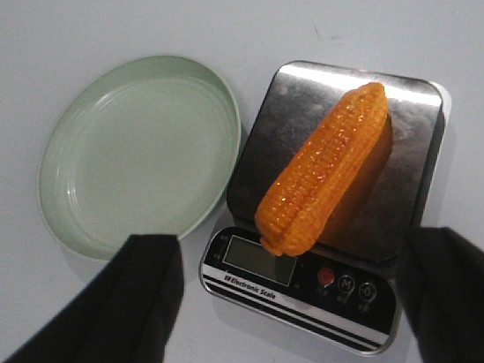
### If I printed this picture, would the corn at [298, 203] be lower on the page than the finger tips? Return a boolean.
False

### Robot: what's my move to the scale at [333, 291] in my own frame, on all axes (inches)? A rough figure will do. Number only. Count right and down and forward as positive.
[+1, +5, +6]

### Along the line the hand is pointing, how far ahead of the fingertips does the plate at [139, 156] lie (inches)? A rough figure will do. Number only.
11

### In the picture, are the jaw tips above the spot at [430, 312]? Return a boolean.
True

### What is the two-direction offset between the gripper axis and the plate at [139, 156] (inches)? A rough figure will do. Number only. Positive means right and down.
[-5, +3]

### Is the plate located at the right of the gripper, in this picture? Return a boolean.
False

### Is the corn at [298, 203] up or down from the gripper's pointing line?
down

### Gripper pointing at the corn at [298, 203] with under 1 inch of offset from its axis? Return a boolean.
False

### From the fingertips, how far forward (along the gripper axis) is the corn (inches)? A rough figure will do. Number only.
6

